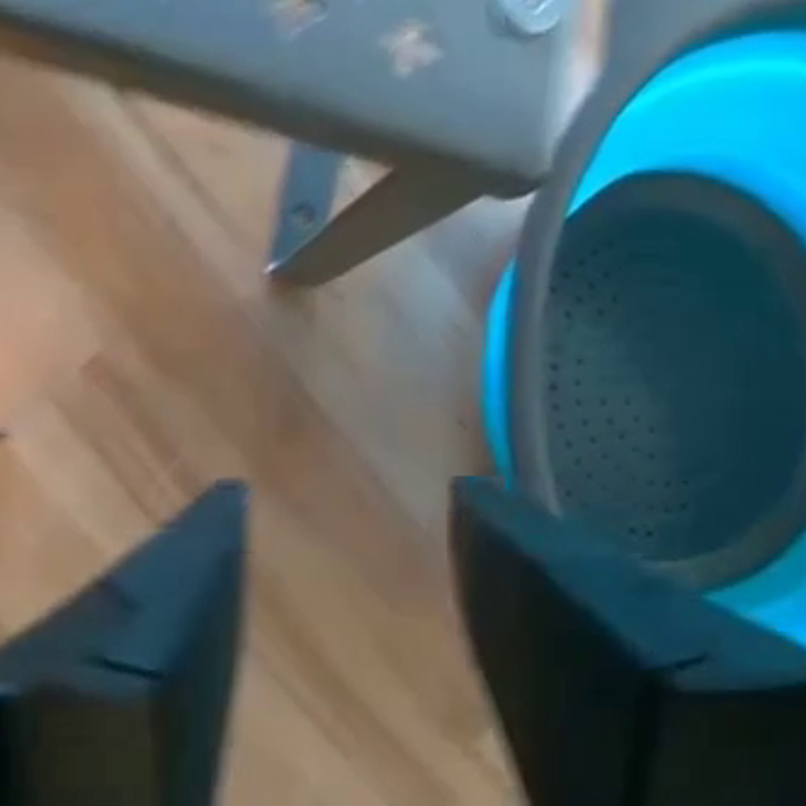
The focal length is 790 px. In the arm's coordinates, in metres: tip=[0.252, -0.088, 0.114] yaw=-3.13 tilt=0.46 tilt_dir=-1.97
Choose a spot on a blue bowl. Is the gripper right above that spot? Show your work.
Blue bowl: pixel (758, 348)
Spot straight below the gripper: (241, 458)
Gap right in the picture ≈ 0.179 m
Gap up in the picture ≈ 0.036 m
Picture right, in the arm's axes = (cos(yaw), sin(yaw)) = (cos(-3.13), sin(-3.13)) = (-1.000, -0.012)
Picture up, in the arm's axes = (-sin(yaw), cos(yaw)) = (0.012, -1.000)
Move = gap right × picture right + gap up × picture up = 0.179 × (-1.000, -0.012) + 0.036 × (0.012, -1.000) = (-0.179, -0.038) m
New position = tip + move = (0.252, -0.088) + (-0.179, -0.038) = (0.073, -0.126) m
Distance to move = √((-0.179)² + (-0.038)²) = 0.183 m
Lined up (within 0.02 m)? 0.183 ≥ 0.02, so no
